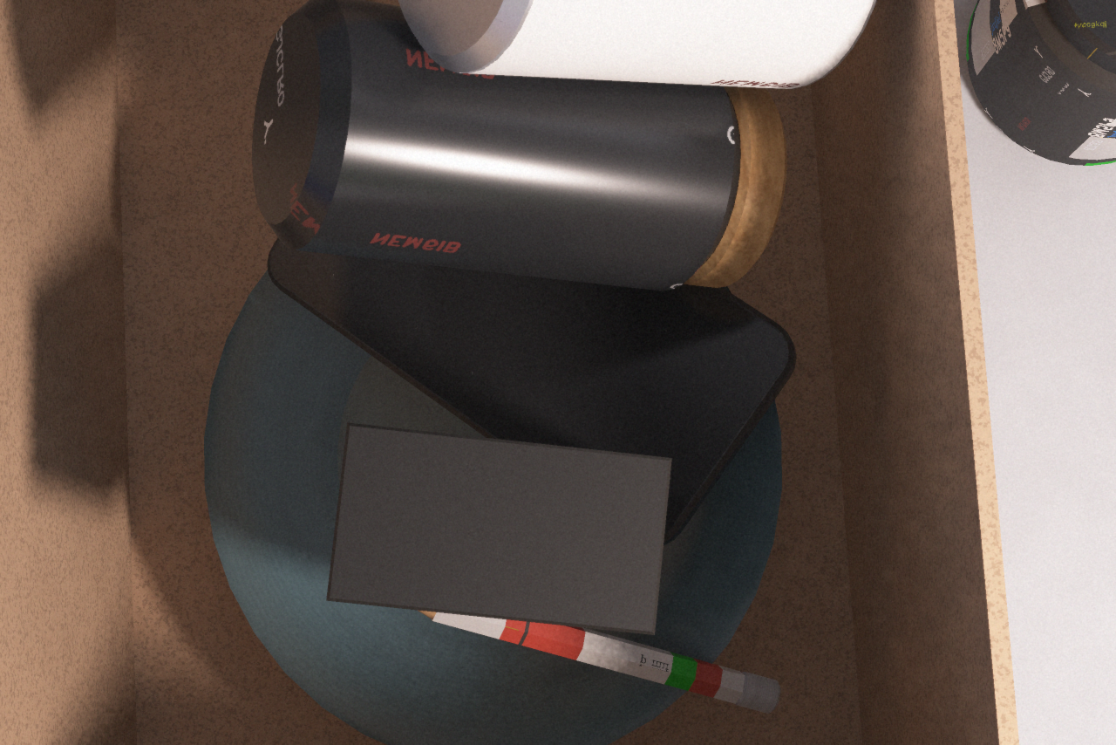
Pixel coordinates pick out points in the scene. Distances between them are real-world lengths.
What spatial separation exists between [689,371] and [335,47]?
0.504 ft

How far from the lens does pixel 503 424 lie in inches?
23.01

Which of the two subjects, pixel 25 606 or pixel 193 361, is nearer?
pixel 25 606

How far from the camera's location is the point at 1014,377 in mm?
691

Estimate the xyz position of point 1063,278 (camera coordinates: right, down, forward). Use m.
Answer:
(0.181, -0.034, 0.696)

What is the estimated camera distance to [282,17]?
70.6 cm

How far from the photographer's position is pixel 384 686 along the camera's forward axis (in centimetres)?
62.6

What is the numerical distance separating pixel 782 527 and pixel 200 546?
20.5cm

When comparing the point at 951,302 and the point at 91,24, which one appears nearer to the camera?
the point at 951,302

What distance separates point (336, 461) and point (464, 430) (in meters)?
0.046

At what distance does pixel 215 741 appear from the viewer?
67.1 cm

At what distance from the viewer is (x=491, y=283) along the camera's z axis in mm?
594

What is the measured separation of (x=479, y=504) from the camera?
0.485 metres

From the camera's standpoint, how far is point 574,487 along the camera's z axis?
0.487m

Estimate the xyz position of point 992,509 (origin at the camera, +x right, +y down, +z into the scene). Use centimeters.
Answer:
(10.4, 3.3, 46.5)

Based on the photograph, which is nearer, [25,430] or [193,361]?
[25,430]

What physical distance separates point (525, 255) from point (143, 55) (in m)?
0.248

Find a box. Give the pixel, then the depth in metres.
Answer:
(500, 529), 0.485 metres
